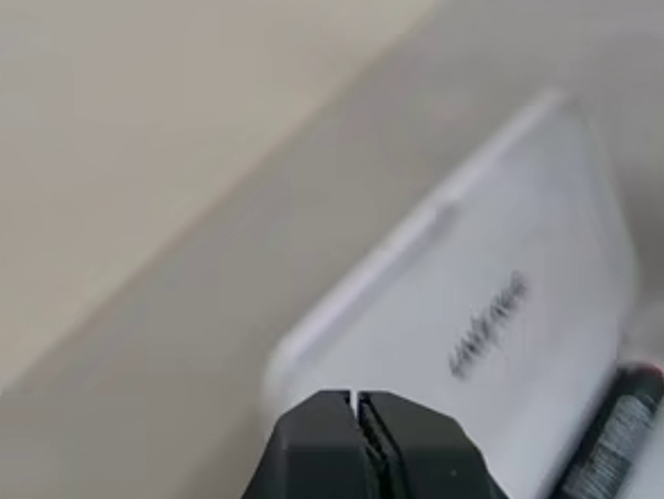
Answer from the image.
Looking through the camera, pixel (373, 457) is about 77 mm away.
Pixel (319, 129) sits 470 mm from the camera.
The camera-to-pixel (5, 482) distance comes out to 269 mm.
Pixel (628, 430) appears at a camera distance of 260 mm.
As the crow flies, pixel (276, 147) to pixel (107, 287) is 133 mm.
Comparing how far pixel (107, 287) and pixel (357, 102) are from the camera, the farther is pixel (357, 102).
